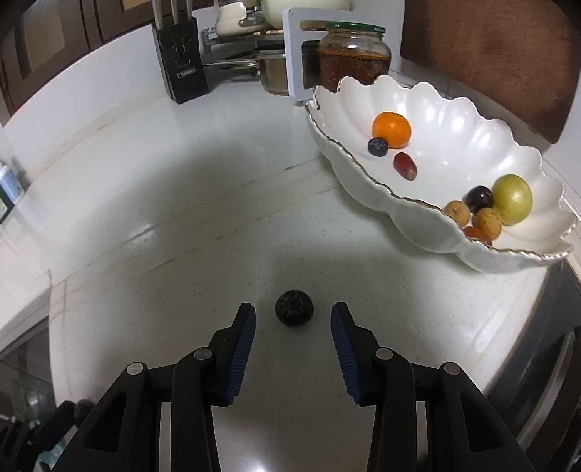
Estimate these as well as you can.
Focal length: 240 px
1. Say the depth of the blueberry at (377, 146). Answer in m. Just the number.
0.219
2. Say the depth of the white scalloped bowl at (424, 211). Answer in m. Just the number.
0.096
3. Say the depth of the knife block at (180, 63). Answer in m. Just the number.
0.376
4. Say the depth of the red grape at (405, 166). Answer in m. Just the number.
0.197
